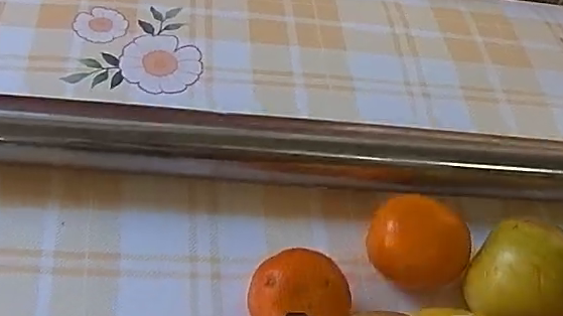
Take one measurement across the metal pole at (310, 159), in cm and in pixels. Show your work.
True size ≈ 2.5 cm
Opposite edges: (309, 184), (314, 120)
Size in pixels = √((314 − 309)² + (184 − 120)²) = 64 px
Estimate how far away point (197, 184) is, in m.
0.296
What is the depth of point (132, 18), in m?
0.353
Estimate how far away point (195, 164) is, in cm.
28.5
